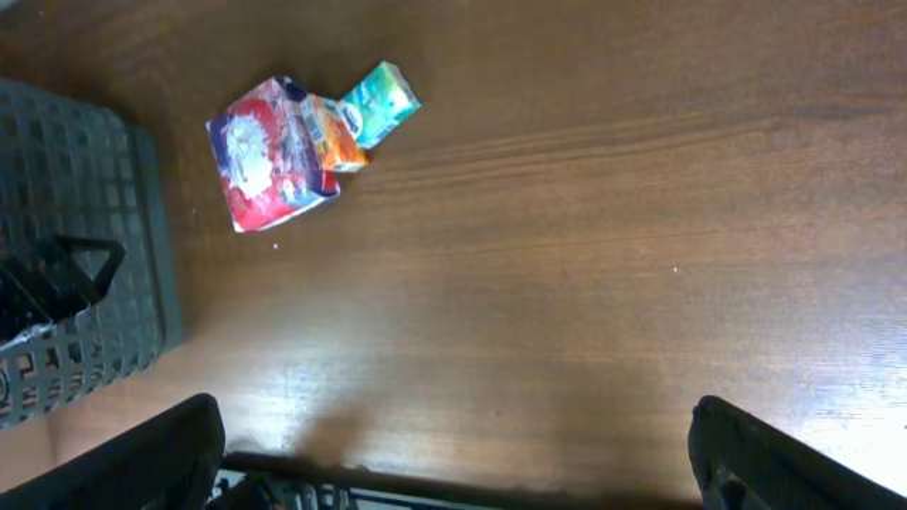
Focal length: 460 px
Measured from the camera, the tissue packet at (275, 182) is 19.0 inches away.
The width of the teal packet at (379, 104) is 3.0 inches.
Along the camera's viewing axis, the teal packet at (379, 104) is 17.8 inches out.
